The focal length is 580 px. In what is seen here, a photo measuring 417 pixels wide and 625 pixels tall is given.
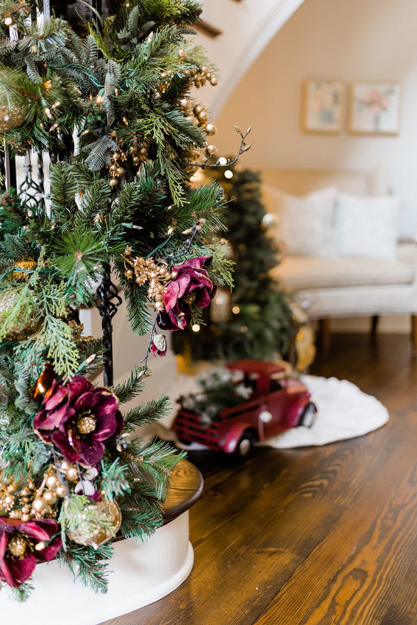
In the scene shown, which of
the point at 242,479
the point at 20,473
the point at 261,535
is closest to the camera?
the point at 20,473

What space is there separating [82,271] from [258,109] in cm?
367

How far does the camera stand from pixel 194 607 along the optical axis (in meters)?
1.24

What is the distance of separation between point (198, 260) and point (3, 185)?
490 millimetres

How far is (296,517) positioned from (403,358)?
1989mm

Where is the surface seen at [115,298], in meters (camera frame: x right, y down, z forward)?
(-0.31, -0.05, 1.94)

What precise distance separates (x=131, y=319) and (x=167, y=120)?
1.29ft

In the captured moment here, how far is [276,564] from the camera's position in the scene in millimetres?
1400

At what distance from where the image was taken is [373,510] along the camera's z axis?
1.69 meters

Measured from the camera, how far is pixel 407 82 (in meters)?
4.21

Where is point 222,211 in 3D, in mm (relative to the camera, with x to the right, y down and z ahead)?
(30, -208, 1196)

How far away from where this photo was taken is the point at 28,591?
3.34ft

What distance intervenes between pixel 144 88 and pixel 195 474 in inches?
35.8

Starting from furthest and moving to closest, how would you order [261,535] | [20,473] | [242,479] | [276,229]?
[276,229] → [242,479] → [261,535] → [20,473]

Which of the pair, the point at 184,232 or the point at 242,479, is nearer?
the point at 184,232

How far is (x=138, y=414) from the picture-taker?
1.20 meters

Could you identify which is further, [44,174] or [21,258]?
[44,174]

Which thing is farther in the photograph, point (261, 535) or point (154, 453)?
point (261, 535)

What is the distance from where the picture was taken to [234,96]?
4199 mm

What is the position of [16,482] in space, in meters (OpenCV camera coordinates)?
(-0.35, 0.31, 1.06)

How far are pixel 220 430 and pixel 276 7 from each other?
152 centimetres

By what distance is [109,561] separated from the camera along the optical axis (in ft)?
3.92

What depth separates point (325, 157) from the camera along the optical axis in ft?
14.4
